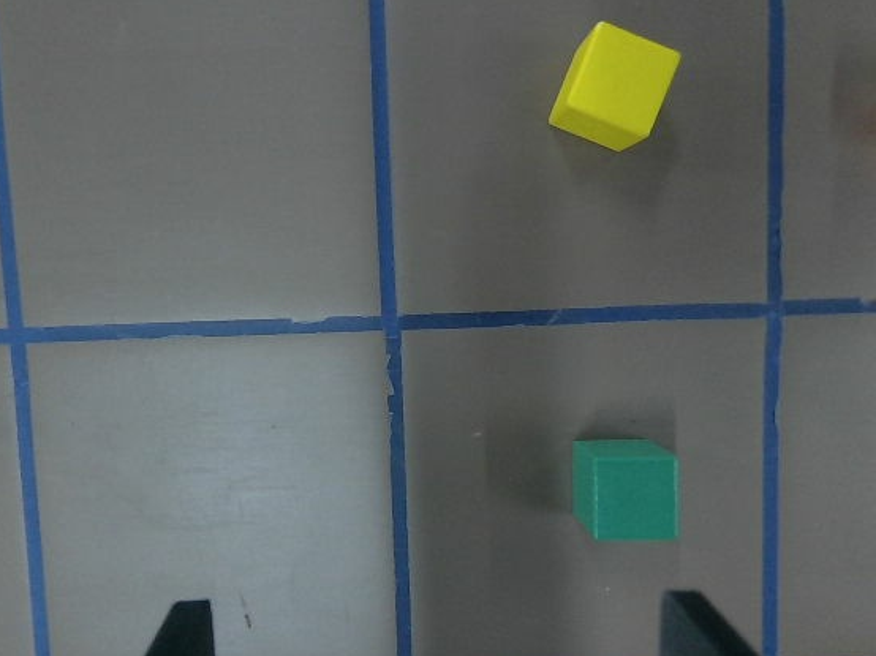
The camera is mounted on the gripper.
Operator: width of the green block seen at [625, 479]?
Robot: Approx. 6.1 cm
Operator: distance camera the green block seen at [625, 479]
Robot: Approx. 43.1 cm
